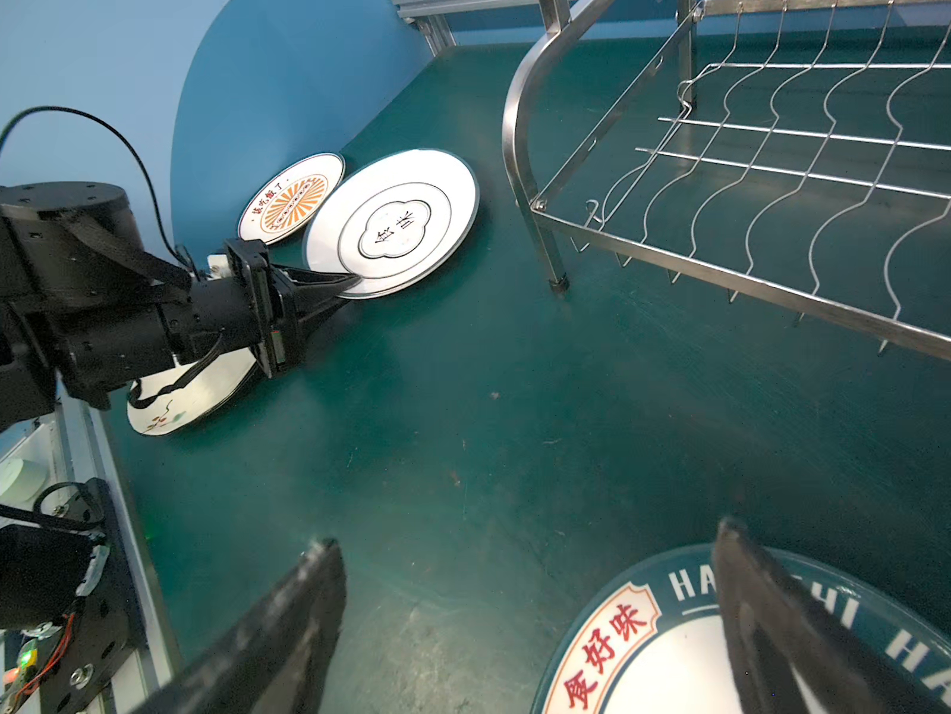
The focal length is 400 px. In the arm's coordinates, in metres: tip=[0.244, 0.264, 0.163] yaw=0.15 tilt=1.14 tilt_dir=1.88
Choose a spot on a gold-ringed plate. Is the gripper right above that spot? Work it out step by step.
Gold-ringed plate: pixel (391, 226)
Spot straight below the gripper: (605, 614)
Error right in the picture ≈ -0.199 m
Error up in the picture ≈ 0.351 m
Picture right, in the arm's axes = (cos(yaw), sin(yaw)) = (cos(0.15), sin(0.15)) = (0.989, 0.149)
Picture up, in the arm's axes = (-sin(yaw), cos(yaw)) = (-0.149, 0.989)
Move = error right · picture right + error up · picture up = -0.199 · (0.989, 0.149) + 0.351 · (-0.149, 0.989) = (-0.249, 0.317) m
Target = tip + move = (0.244, 0.264) + (-0.249, 0.317) = (-0.005, 0.581) m
Distance to move = √((-0.249)² + 0.317²) = 0.403 m
Lined up (within 0.02 m)? 0.403 ≥ 0.02, so no
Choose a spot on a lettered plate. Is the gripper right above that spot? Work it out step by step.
Lettered plate: pixel (644, 680)
Spot straight below the gripper: (605, 614)
Error right in the picture ≈ 0.013 m
Error up in the picture ≈ -0.023 m
Picture right, in the arm's axes = (cos(yaw), sin(yaw)) = (cos(0.15), sin(0.15)) = (0.989, 0.149)
Picture up, in the arm's axes = (-sin(yaw), cos(yaw)) = (-0.149, 0.989)
Move = error right · picture right + error up · picture up = 0.013 · (0.989, 0.149) + (-0.023) · (-0.149, 0.989) = (0.016, -0.021) m
Target = tip + move = (0.244, 0.264) + (0.016, -0.021) = (0.260, 0.243) m
Distance to move = √(0.016² + (-0.021)²) = 0.026 m
Lined up (within 0.02 m)? 0.026 ≥ 0.02, so no
